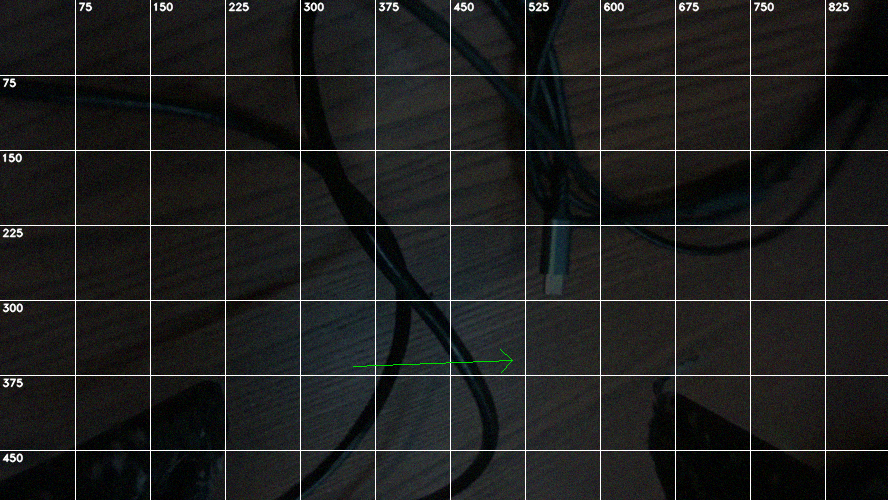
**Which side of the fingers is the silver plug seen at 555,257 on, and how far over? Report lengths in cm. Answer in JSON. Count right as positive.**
{"right_cm": 4.2}

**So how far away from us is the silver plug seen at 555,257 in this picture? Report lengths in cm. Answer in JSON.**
{"result_cm": 17.0}

